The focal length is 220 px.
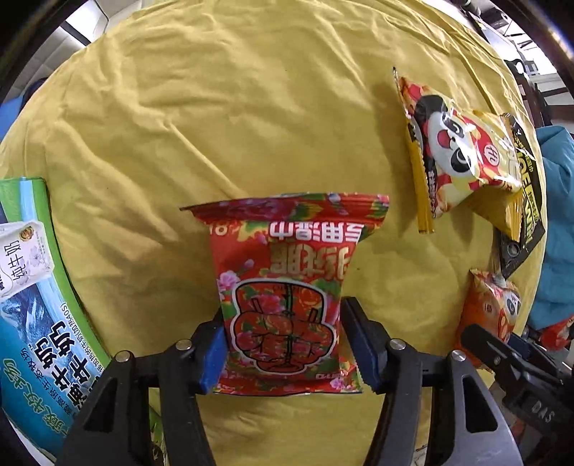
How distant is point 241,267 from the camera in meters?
0.086

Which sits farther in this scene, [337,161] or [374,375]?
[337,161]

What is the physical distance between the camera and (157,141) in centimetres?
9.4

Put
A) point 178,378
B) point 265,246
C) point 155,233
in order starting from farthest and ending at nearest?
point 155,233 > point 265,246 > point 178,378

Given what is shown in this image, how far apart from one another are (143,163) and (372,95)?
0.137m

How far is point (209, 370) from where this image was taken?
0.067 m

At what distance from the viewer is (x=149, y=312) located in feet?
0.370

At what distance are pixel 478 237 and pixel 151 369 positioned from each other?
218mm

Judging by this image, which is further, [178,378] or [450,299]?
[450,299]

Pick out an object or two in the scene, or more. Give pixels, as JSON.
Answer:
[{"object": "red flower-printed foil snack packet", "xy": [287, 287]}]

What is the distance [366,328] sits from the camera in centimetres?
8.8

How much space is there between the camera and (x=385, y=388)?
61 millimetres

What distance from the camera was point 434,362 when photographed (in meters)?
0.064

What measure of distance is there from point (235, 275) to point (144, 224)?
6.6 centimetres

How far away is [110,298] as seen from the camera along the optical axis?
0.349 ft

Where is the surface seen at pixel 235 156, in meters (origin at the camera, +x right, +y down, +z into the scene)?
(-0.028, -0.044, 0.101)

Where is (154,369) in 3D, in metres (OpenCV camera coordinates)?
(-0.052, 0.049, 0.061)
